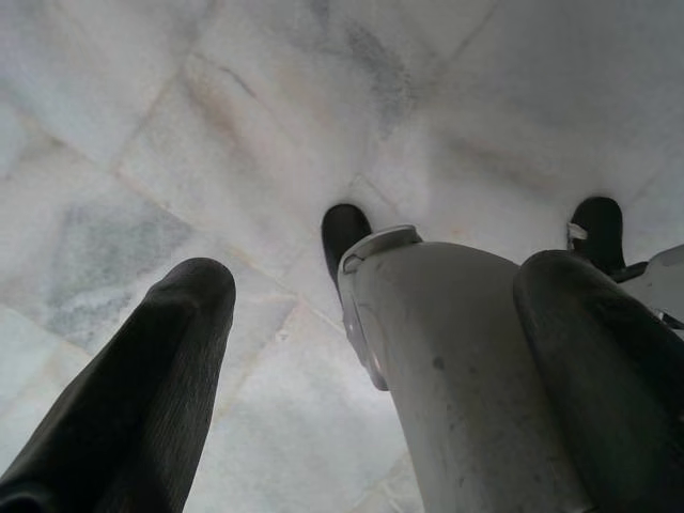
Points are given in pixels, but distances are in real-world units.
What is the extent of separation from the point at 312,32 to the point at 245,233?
26.8 cm

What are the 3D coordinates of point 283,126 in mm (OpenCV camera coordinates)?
(-79, -165, 556)

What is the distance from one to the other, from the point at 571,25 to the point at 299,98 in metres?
0.36

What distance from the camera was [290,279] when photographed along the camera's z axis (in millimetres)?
586

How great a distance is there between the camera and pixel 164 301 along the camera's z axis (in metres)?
0.08

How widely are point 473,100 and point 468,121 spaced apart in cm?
2.6

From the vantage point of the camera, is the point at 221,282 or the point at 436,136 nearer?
the point at 221,282

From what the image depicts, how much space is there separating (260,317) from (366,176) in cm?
23.8

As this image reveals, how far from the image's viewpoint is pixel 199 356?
75 mm

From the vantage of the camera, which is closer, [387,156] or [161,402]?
[161,402]

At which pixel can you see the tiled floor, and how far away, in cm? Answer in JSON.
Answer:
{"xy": [213, 140], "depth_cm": 55.8}

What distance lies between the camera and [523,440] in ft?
0.28

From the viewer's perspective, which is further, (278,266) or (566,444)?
(278,266)

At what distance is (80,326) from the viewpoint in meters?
0.60

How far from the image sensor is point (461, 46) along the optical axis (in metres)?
0.55

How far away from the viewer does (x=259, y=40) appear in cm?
54.0

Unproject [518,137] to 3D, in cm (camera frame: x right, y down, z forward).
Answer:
(22.6, -15.4, 56.4)

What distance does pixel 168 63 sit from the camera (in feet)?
1.78
